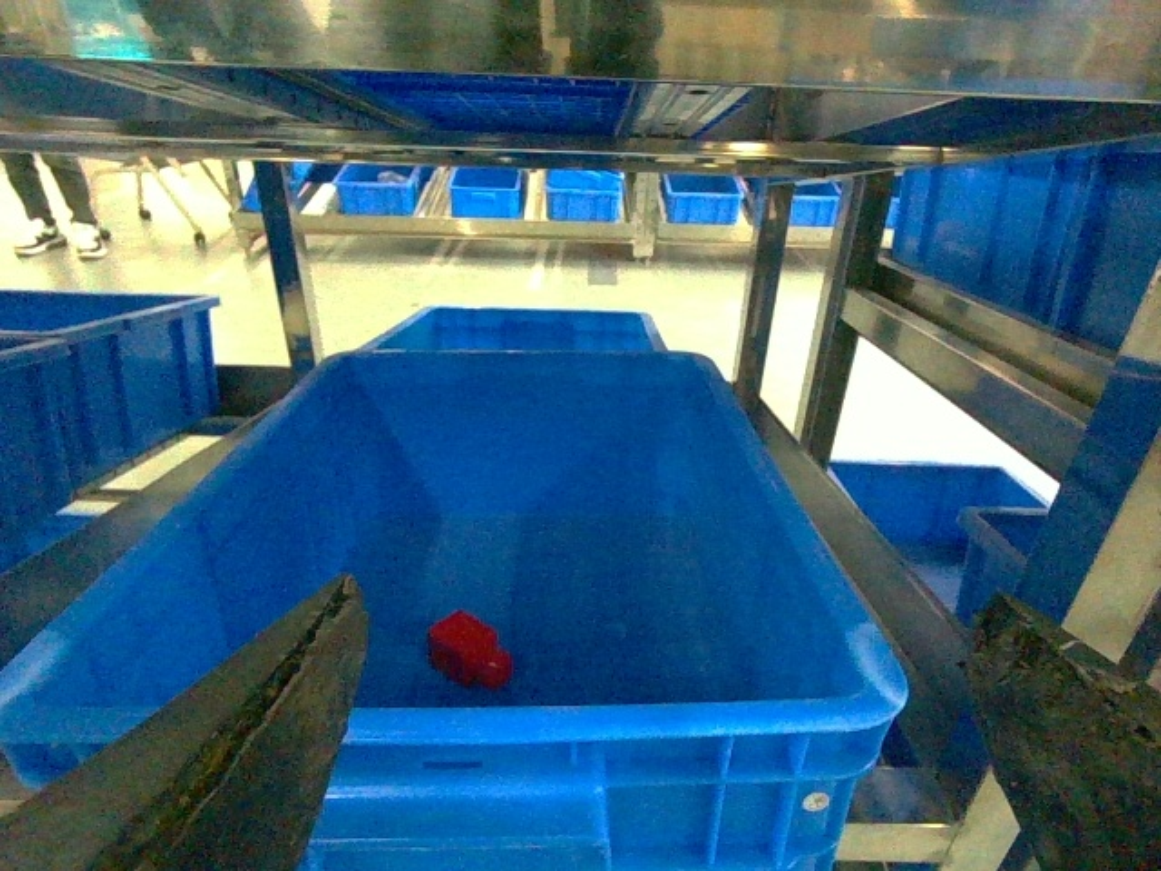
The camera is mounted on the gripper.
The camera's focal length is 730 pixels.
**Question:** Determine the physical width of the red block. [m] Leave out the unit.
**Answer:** 0.043

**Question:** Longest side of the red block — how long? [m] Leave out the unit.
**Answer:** 0.062

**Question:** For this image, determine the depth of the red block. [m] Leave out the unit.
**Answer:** 0.477

